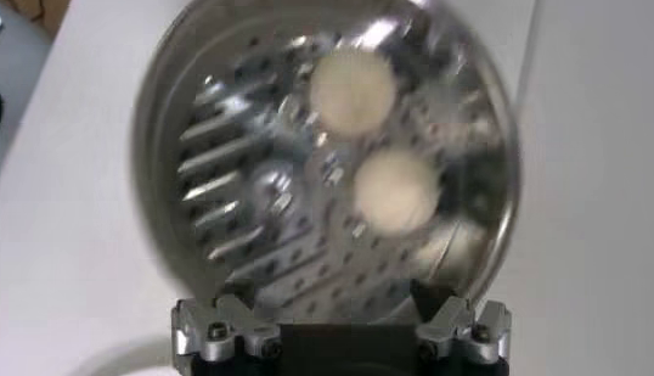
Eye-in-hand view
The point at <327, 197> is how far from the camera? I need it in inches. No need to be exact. 14 in.
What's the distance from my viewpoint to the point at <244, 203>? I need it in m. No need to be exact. 0.33 m.
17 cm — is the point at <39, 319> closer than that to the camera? Nope.
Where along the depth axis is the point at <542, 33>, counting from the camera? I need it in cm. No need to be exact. 62 cm.
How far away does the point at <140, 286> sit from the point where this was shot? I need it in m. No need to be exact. 0.43 m.
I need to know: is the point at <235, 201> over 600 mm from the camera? Nope.
